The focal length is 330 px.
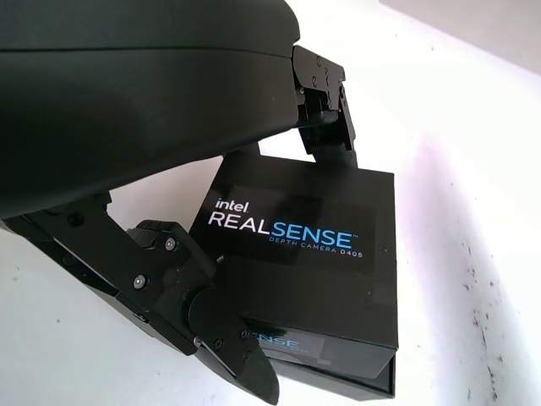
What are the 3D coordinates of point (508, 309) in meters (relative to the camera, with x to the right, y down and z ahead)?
(0.201, 0.092, 0.276)

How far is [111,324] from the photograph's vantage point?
19.2cm

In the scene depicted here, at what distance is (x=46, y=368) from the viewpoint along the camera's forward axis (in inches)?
6.75

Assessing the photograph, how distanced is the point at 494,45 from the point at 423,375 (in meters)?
0.49

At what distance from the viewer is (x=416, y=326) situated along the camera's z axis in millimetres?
244

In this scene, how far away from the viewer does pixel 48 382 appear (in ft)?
0.55

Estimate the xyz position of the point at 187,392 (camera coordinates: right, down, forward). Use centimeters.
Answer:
(-4.5, 10.6, 18.1)

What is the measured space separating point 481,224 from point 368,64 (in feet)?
0.75

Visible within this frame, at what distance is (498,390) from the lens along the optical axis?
0.24 metres

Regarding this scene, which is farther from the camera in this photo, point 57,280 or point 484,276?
point 484,276

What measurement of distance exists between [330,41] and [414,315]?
333 mm

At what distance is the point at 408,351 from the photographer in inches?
9.10

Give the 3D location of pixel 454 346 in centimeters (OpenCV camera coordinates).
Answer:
(13.7, 10.9, 24.4)

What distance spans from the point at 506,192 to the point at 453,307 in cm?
17.3

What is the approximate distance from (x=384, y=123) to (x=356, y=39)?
0.15 metres

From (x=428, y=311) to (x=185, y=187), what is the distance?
20.9 centimetres

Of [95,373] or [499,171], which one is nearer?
[95,373]

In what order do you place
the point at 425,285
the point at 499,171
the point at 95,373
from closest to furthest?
the point at 95,373
the point at 425,285
the point at 499,171

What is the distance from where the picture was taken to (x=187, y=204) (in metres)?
0.25

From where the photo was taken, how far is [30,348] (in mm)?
174

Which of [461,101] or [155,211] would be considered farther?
[461,101]

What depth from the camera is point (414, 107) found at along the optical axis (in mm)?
392

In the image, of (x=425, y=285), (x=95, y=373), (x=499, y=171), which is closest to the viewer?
(x=95, y=373)
